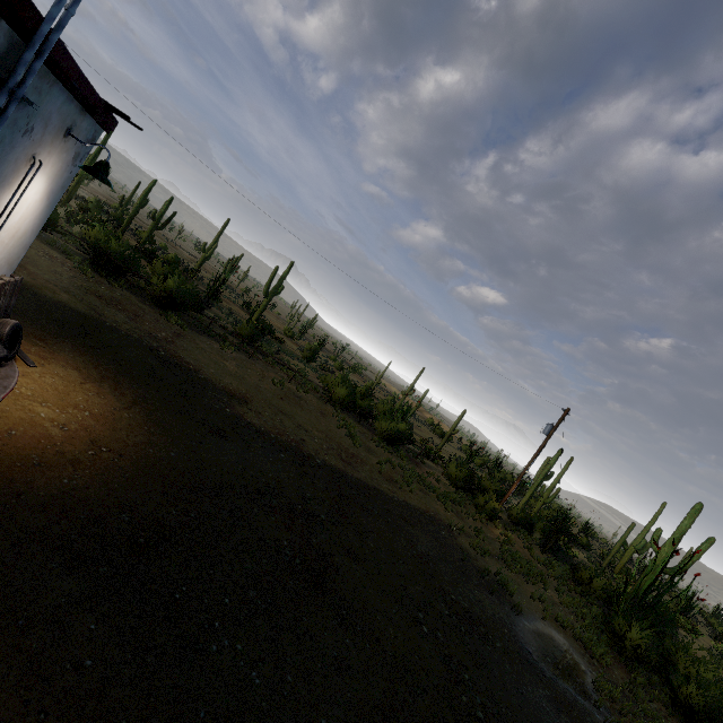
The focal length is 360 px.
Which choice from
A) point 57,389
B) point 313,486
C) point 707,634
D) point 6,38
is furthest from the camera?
point 707,634

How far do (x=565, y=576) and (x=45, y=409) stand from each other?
23.5 meters

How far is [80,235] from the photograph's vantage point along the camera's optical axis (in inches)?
867

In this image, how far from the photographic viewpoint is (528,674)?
8281 millimetres

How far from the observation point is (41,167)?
4820 millimetres

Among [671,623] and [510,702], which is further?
[671,623]

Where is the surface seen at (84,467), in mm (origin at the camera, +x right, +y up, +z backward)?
(-3890, -1481, -5070)

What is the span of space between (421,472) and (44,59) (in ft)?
70.0

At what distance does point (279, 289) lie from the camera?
35.5 m

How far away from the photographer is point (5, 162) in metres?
4.04

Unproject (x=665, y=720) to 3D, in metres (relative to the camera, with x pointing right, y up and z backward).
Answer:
(9.59, -11.29, -11.38)

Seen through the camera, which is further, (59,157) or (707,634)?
(707,634)

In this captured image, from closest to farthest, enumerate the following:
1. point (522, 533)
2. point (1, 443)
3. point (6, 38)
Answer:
point (6, 38)
point (1, 443)
point (522, 533)

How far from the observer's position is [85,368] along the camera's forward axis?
288 inches

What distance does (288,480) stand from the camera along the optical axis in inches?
356

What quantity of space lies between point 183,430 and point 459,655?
7.22 meters

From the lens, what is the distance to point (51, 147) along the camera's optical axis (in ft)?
15.6

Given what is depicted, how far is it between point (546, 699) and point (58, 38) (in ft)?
43.4

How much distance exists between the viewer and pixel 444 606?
8.53 m

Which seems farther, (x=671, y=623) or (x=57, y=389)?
(x=671, y=623)

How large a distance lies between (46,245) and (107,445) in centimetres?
1394

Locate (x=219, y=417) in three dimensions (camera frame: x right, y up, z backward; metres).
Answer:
(-3.78, -1.49, -9.65)

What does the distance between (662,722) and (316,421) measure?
1429 cm
